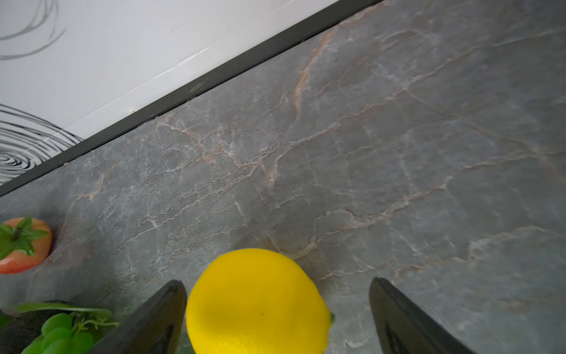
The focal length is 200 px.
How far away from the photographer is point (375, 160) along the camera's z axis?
0.477 feet

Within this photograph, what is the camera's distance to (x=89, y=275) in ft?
0.748

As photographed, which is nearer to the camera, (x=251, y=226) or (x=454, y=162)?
(x=454, y=162)

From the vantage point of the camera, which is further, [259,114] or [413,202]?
[259,114]

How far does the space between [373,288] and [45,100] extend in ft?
1.267

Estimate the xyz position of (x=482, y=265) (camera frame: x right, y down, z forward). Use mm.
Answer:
(121, 49, 116)

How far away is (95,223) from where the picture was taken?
9.44 inches

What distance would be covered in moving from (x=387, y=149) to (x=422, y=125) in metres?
0.027

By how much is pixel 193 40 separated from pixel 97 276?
0.870 feet

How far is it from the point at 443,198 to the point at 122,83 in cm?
33.3

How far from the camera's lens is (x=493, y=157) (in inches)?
4.82

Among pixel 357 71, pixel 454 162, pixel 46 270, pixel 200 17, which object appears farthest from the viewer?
pixel 46 270

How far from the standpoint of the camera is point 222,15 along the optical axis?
0.615ft

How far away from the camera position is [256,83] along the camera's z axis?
193 millimetres

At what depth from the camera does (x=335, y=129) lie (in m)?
0.159

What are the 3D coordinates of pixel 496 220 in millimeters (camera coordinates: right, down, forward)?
(130, 25, 117)

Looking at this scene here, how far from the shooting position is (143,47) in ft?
0.663

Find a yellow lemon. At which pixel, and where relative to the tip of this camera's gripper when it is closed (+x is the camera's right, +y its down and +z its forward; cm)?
(257, 303), offset (-0.8, 0.9, 0.4)
